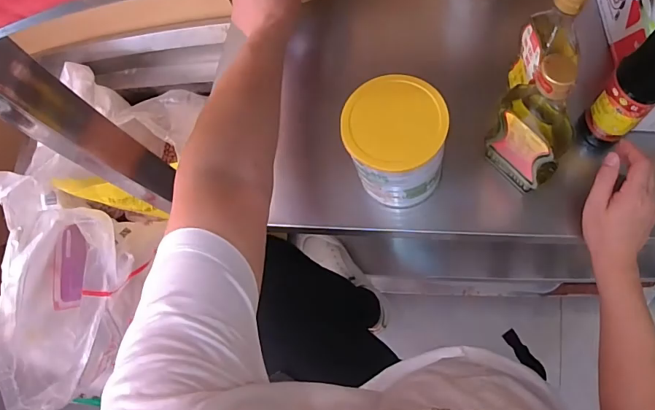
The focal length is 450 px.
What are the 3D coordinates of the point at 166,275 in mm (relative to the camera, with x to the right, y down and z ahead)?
(-116, 48, 302)

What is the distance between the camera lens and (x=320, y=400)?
39.4 centimetres

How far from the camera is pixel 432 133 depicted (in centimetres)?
40.7

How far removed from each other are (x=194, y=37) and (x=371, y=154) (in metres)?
0.695

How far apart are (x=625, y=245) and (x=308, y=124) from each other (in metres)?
0.479

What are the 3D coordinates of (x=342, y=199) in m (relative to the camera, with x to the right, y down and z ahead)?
(0.023, -0.008, 0.674)

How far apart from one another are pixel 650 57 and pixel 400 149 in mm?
270

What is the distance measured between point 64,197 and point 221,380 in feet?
2.236

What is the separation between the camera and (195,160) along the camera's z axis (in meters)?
0.384

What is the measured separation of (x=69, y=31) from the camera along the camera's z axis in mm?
935

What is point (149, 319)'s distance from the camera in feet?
0.911

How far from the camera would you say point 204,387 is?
24.6 cm

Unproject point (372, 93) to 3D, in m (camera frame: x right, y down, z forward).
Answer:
(0.041, -0.107, 0.421)

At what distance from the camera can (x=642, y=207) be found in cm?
39.1

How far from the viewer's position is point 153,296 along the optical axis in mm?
294

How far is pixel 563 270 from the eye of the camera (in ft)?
2.929
